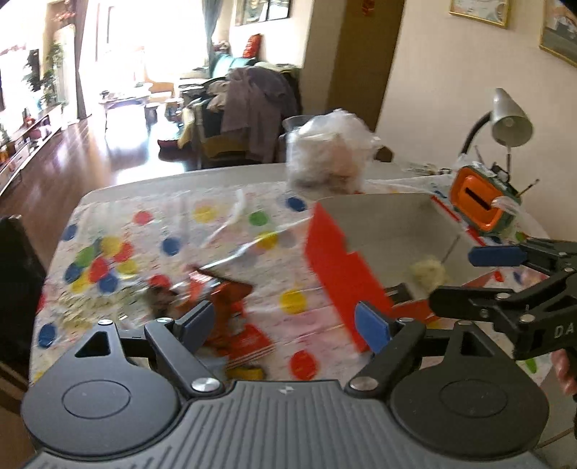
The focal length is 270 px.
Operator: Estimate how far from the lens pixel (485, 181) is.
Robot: Around 569 mm.
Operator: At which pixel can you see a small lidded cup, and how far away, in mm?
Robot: I don't see any small lidded cup in this image.
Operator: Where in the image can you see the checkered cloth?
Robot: I can't find the checkered cloth in this picture.
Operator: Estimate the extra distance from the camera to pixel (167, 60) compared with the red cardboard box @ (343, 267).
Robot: 3049 mm farther.
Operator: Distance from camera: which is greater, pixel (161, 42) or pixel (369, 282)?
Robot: The more distant is pixel (161, 42).
